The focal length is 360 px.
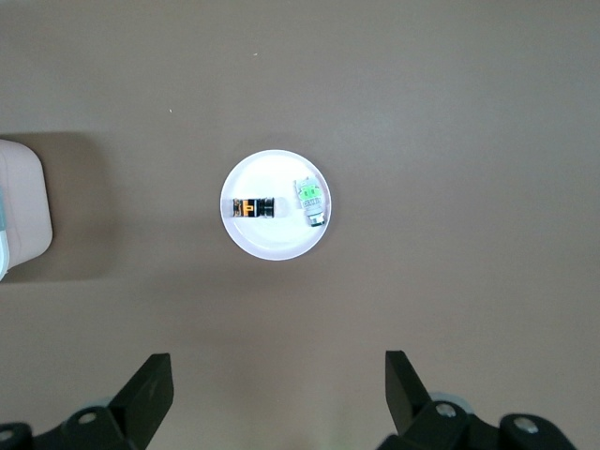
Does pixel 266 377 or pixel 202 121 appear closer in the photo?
pixel 202 121

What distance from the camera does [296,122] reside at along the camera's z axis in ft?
1.96

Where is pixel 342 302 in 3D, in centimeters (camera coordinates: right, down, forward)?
(7.2, 13.4, 64.2)

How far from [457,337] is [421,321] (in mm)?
73

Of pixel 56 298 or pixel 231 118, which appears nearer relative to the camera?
pixel 231 118

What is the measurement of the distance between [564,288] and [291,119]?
1.835 ft

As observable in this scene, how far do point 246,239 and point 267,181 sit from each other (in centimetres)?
10.5

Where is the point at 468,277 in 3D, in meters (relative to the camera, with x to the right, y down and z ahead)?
(0.290, 0.088, 0.631)

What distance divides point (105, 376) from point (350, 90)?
2.215 feet

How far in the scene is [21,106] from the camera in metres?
0.60

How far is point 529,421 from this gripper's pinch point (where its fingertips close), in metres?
0.10

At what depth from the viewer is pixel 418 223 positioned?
2.029 feet

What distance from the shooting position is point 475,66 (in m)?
0.58

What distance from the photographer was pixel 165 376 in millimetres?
144

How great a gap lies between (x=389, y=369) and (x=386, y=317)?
0.52m

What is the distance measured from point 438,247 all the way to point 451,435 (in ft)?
1.86

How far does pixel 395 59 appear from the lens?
1.900 ft

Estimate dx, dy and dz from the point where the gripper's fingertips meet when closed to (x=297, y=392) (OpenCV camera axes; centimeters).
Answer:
(0.3, 24.7, 50.5)

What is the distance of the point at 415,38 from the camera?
0.57 metres

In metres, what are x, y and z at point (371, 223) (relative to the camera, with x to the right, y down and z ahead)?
(0.119, -0.005, 0.620)

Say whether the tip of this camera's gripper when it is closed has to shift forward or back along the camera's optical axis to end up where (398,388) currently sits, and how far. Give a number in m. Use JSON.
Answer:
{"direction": "back", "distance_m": 0.038}

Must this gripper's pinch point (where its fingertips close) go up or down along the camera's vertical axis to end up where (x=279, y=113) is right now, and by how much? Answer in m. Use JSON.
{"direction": "up", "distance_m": 0.245}

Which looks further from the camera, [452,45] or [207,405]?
[207,405]

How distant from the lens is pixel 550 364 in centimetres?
65.4

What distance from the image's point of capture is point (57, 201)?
24.50 inches
